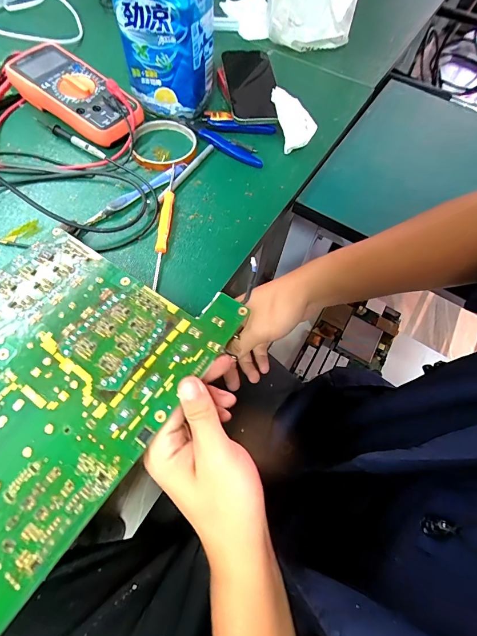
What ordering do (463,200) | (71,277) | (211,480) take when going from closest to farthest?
1. (211,480)
2. (71,277)
3. (463,200)

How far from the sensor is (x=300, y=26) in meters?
0.532

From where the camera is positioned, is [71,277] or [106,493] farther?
[71,277]

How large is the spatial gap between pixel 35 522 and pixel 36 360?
0.105m

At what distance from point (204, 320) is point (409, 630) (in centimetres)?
20.3

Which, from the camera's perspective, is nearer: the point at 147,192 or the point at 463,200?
the point at 463,200

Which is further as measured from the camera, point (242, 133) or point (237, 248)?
point (242, 133)

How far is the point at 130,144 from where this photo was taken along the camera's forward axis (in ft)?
1.273

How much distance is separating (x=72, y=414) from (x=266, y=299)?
189 millimetres

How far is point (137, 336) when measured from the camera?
0.251 meters

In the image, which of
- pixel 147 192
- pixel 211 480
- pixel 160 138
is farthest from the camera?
pixel 160 138

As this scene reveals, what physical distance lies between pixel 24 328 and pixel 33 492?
0.118 m

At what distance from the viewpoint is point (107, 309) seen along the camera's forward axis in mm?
262

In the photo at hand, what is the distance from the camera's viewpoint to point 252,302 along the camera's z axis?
0.323m

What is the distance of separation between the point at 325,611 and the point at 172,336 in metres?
0.191

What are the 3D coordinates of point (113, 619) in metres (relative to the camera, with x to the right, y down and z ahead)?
(-0.137, 0.331, 0.366)

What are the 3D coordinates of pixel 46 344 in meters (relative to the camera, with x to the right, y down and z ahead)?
(-0.146, 0.020, 0.249)

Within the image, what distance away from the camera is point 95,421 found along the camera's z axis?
224 mm

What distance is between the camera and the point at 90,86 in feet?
1.320

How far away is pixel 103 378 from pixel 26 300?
99 millimetres

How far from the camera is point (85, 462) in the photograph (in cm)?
21.3

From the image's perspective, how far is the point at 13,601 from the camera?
0.599ft

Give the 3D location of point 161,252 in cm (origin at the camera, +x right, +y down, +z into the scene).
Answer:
(-8.0, -6.8, 33.9)
